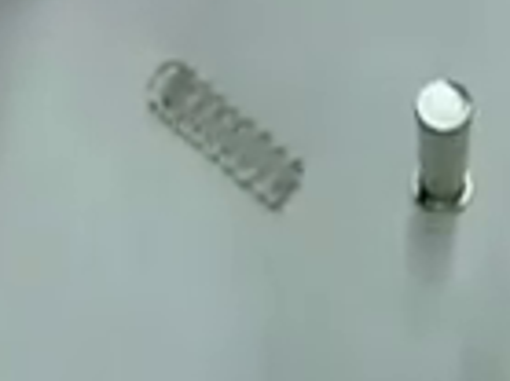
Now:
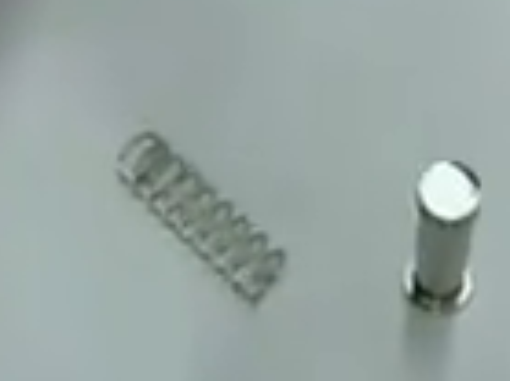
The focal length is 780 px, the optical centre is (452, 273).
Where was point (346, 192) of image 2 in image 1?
[357, 110]
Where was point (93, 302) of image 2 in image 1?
[126, 221]
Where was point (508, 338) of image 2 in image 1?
[508, 241]
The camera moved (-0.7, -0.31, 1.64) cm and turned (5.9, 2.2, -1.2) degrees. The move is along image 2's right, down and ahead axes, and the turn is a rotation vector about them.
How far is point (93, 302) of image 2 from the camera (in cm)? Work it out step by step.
In image 1: (126, 221)
Lens distortion: too large to triangulate
Estimated depth ~ 18.9 cm
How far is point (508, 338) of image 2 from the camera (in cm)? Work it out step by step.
In image 1: (508, 241)
Lens distortion: small
With the camera's turn undone = (508, 241) rotated by (-5.9, -2.2, 1.2) degrees = (478, 322)
Shift in x = 478 - 508 = -30 px
Pixels from centre = 478 - 452 = 26 px
Depth = (focal length * move right - pixels from centre * move ahead) / shift = (780 * (-0.7) - 26 * 1.64) / (-30) = (-546 - 42.64) / (-30) = -588.64 / (-30) = 19.6 cm
